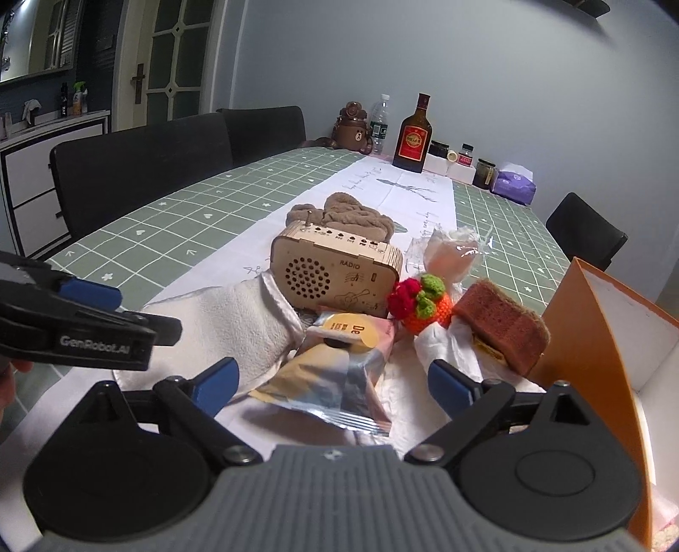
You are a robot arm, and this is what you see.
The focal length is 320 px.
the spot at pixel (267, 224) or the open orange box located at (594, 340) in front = open orange box located at (594, 340)
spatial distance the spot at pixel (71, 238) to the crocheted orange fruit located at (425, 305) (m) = 0.469
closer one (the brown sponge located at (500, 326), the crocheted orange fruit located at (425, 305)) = brown sponge
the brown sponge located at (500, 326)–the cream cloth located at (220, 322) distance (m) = 0.216
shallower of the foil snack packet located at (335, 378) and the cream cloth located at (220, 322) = foil snack packet
